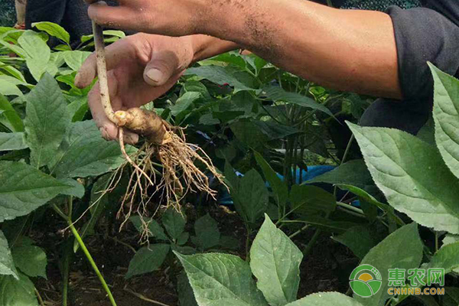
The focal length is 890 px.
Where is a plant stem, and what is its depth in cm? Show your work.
Position in the image: (102, 72)
Edge pixels: (95, 22), (111, 121)
Size in the image = √((111 − 95)² + (121 − 22)²) = 100 px
Real size ≈ 10.3 cm
Depth = focal length × real size ÷ size in the image = 890 × 10.3 ÷ 100 = 91.7 cm
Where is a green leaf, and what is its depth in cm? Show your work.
Position in the image: (45, 121)
Edge pixels: (42, 165), (48, 74)
Size in the image = √((48 − 42)² + (165 − 74)²) = 91 px
Real size ≈ 9.3 cm
Depth = focal length × real size ÷ size in the image = 890 × 9.3 ÷ 91 = 91.0 cm
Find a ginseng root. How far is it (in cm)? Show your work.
Position in the image: (152, 149)
Edge pixels: (92, 22), (180, 201)
Size in the image = √((180 − 92)² + (201 − 22)²) = 199 px
Real size ≈ 22.6 cm
Depth = focal length × real size ÷ size in the image = 890 × 22.6 ÷ 199 = 101.1 cm
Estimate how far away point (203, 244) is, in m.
1.070
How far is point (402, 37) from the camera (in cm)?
89.4
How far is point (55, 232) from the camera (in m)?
1.239
